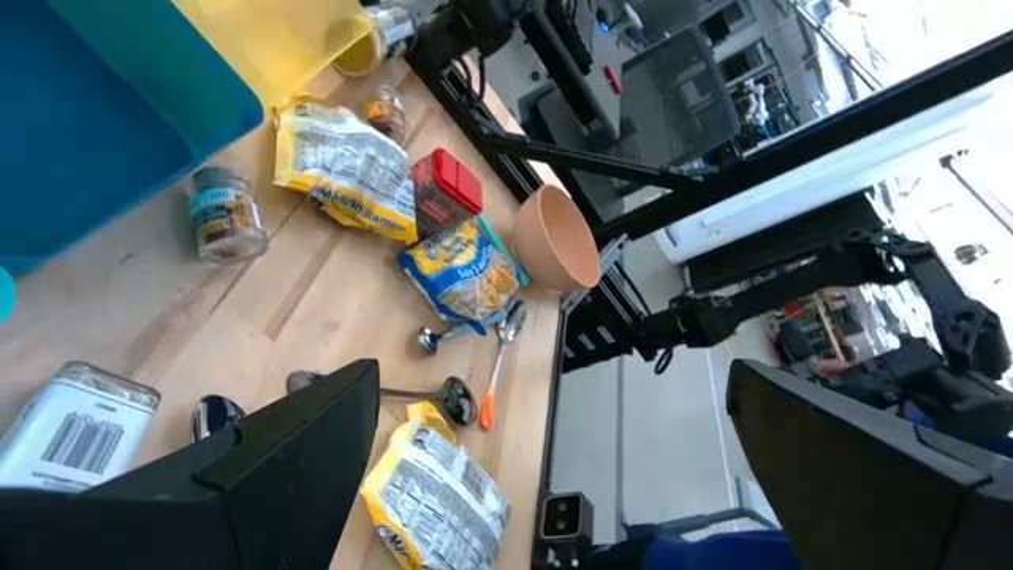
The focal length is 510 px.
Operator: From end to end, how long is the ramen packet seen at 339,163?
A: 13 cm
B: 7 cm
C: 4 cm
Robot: A
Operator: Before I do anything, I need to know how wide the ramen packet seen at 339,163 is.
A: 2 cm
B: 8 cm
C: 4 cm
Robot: B
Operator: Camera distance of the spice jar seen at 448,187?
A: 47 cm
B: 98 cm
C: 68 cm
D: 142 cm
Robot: A
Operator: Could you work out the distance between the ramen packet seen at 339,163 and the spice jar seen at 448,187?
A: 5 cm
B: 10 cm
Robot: B
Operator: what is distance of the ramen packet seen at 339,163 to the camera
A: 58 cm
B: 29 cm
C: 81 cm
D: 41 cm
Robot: D
